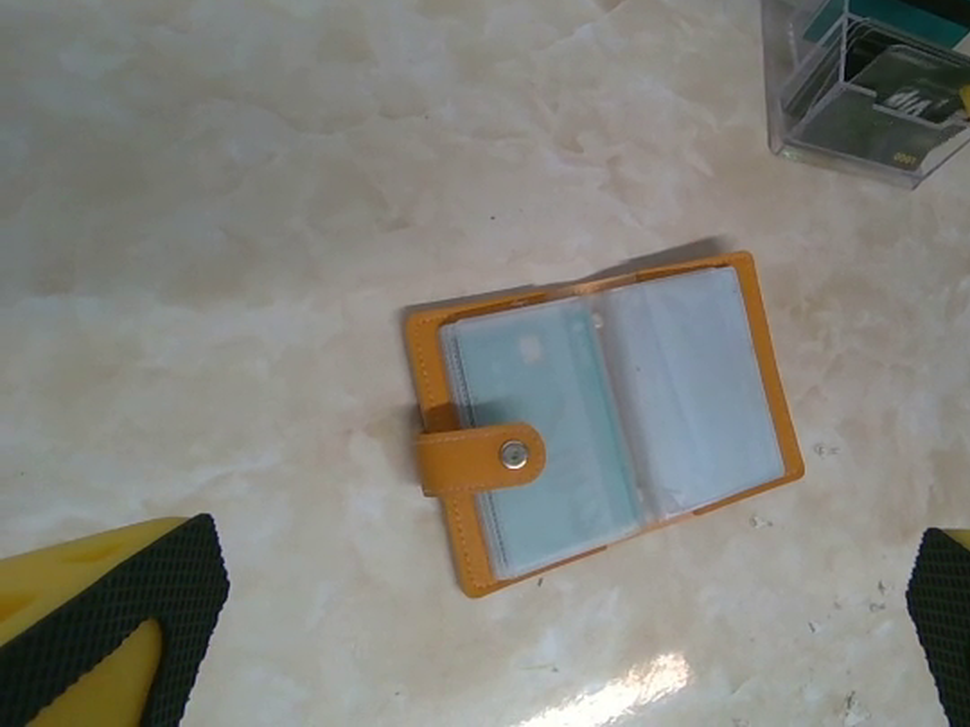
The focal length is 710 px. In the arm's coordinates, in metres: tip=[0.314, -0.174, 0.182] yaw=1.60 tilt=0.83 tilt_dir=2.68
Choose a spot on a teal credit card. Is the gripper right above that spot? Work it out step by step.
Teal credit card: at (539, 426)
Going straight down, the gripper lands at: (342, 512)
Error right in the picture ≈ 0.068 m
Error up in the picture ≈ 0.031 m
Picture right, in the arm's axes = (cos(yaw), sin(yaw)) = (cos(1.60), sin(1.60)) = (-0.029, 1.000)
Picture up, in the arm's axes = (-sin(yaw), cos(yaw)) = (-1.000, -0.029)
Move = error right × picture right + error up × picture up = 0.068 × (-0.029, 1.000) + 0.031 × (-1.000, -0.029) = (-0.033, 0.067) m
Goal = tip + move = (0.314, -0.174) + (-0.033, 0.067) = (0.281, -0.107) m
Length of the move = √((-0.033)² + 0.067²) = 0.075 m
Lined up (within 0.02 m)? 0.075 ≥ 0.02, so no
